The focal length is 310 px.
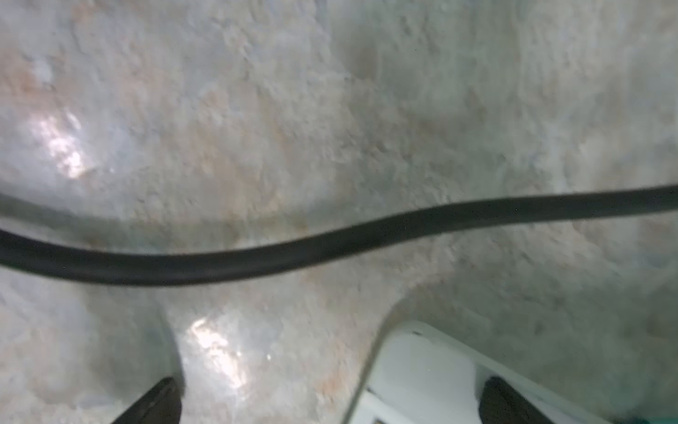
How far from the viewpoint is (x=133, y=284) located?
0.261 ft

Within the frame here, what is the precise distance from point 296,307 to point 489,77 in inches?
3.61

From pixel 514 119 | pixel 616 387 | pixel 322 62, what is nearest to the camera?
pixel 322 62

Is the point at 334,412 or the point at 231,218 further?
the point at 334,412

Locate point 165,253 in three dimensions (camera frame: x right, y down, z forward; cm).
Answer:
(-4.8, 1.1, 8.5)

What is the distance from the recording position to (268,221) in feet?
0.30

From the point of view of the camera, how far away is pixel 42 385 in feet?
0.28

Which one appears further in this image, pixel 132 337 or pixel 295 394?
pixel 295 394

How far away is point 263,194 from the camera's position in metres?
0.09

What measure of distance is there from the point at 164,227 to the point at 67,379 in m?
0.05

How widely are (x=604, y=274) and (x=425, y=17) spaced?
131 millimetres

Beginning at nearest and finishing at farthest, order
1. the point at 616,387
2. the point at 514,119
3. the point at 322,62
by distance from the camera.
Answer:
the point at 322,62 < the point at 514,119 < the point at 616,387

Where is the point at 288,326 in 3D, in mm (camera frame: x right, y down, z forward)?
(-17, 35, 102)

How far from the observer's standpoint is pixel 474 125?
3.98 inches

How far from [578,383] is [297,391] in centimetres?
14.5

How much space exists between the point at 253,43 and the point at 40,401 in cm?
11.1

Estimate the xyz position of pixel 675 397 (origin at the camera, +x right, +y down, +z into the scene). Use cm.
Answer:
(20.3, 10.5, 19.3)

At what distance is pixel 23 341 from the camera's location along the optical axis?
0.263 feet

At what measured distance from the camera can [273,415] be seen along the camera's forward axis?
10.9 centimetres

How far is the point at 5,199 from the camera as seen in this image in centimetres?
7.1

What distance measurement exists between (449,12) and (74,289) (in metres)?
0.12

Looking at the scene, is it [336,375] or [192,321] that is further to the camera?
[336,375]

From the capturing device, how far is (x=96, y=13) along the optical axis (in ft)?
0.22
